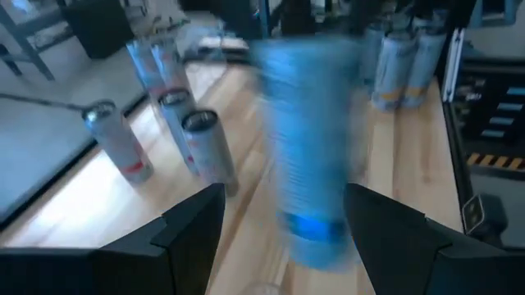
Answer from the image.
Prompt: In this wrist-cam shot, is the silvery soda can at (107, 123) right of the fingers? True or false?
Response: False.

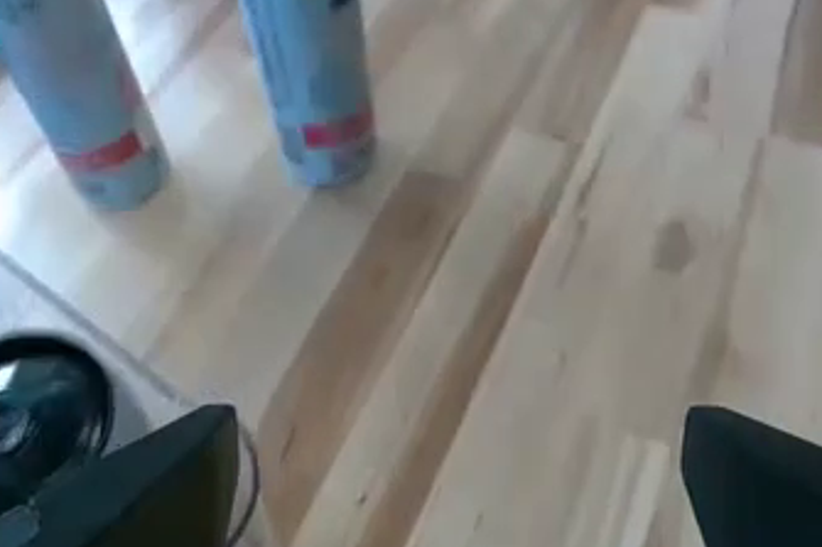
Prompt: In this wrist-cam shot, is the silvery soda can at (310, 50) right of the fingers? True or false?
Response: False.

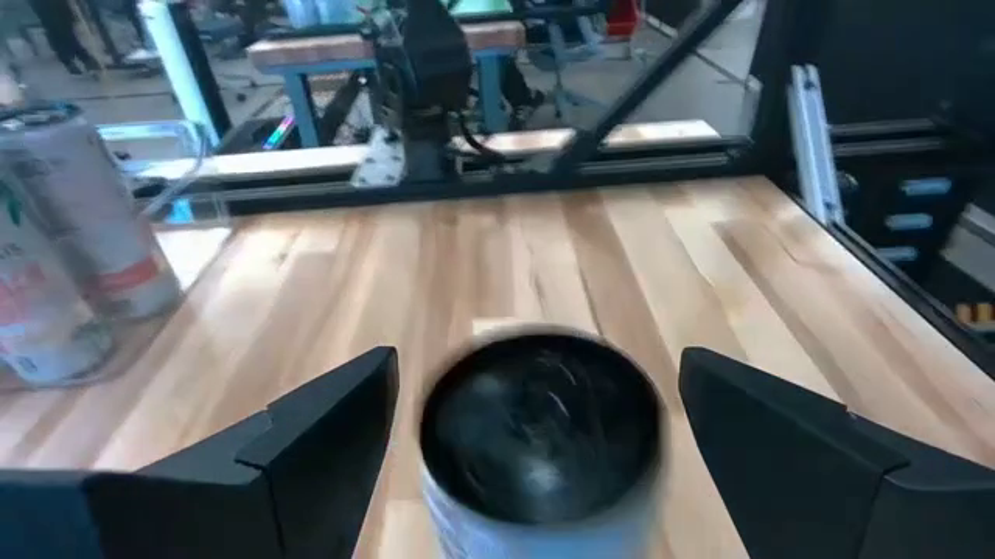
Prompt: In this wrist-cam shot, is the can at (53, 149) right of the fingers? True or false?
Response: False.

